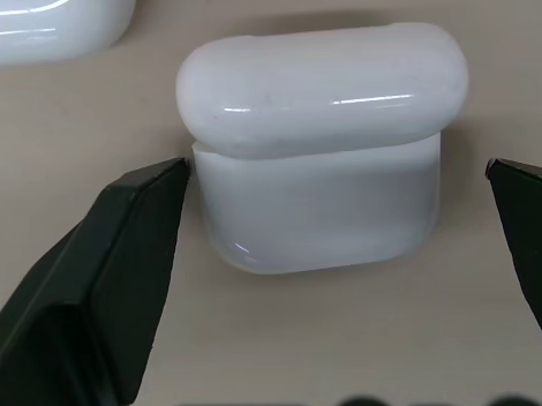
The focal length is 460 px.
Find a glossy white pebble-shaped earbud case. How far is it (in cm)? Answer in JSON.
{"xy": [316, 127], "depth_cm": 8.0}
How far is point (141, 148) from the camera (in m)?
0.099
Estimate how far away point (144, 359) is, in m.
0.071
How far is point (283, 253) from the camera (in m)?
0.094
